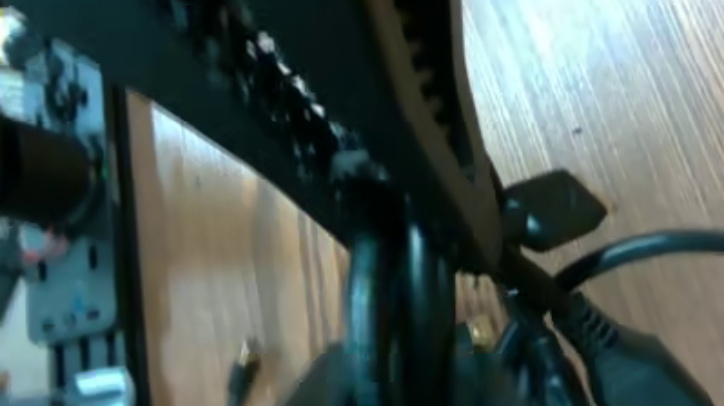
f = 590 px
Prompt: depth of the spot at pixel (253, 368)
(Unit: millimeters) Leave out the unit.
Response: 358

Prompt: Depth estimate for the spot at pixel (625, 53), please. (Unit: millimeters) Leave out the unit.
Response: 306

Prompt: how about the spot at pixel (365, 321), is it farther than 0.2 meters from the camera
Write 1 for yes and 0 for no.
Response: 0

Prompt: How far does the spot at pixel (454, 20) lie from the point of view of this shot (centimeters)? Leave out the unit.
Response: 10.1

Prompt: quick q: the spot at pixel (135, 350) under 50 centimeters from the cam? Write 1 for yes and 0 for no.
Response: 1

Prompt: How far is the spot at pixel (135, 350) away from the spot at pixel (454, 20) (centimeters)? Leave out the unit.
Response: 34.0

